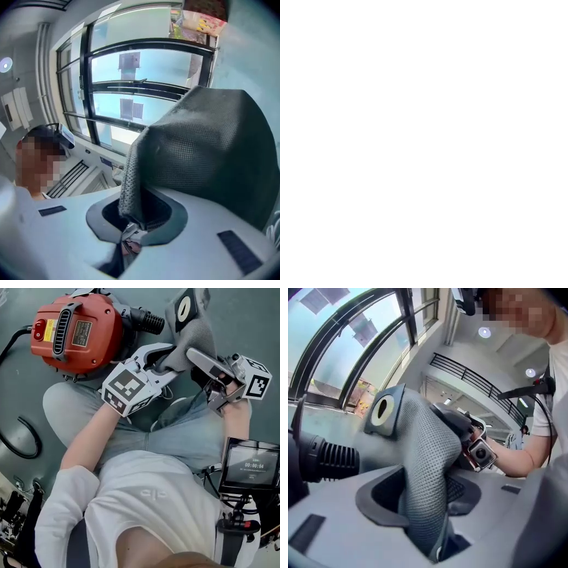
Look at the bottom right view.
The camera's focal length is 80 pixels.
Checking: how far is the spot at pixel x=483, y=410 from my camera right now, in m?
3.71

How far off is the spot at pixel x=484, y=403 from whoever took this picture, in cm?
315

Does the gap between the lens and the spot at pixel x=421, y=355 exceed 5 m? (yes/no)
no

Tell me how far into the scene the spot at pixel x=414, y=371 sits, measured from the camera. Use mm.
2580

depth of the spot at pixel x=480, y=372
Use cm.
321

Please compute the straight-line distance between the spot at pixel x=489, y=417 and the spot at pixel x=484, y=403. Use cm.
118

